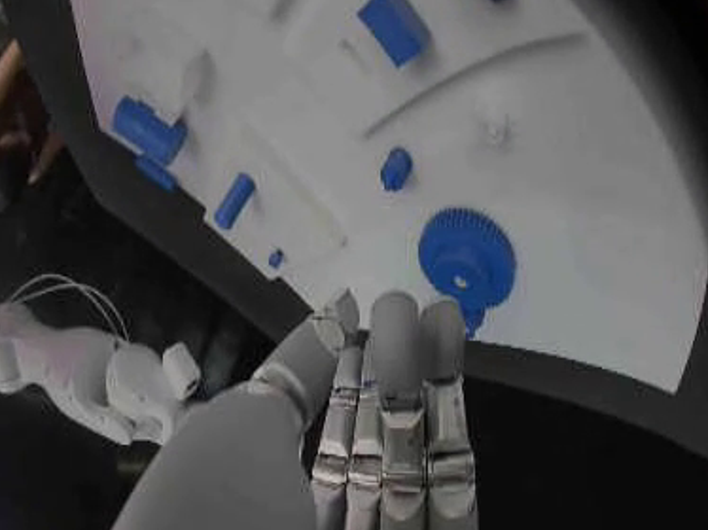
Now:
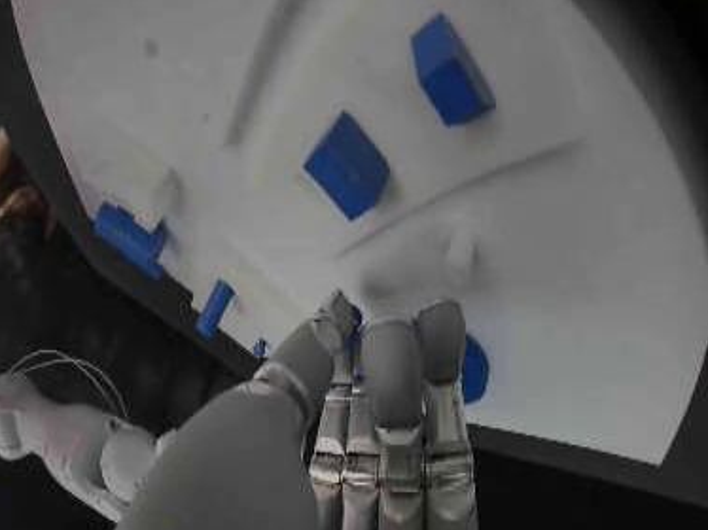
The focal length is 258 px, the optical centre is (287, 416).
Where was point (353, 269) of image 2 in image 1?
[383, 145]
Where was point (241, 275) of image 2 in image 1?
[264, 166]
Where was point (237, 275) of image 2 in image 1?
[260, 166]
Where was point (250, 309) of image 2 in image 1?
[269, 208]
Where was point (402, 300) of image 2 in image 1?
[432, 182]
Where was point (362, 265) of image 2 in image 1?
[393, 140]
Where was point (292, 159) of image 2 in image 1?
[336, 29]
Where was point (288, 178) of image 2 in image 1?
[330, 47]
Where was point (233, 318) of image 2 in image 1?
[250, 222]
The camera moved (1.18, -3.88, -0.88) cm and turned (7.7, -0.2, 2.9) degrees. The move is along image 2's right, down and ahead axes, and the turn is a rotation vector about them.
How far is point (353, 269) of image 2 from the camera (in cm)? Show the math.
In image 1: (383, 145)
Lens distortion: too large to triangulate
Depth ≈ 12.4 cm
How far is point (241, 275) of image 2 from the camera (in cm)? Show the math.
In image 1: (264, 166)
Lens distortion: too large to triangulate
Depth ≈ 17.5 cm
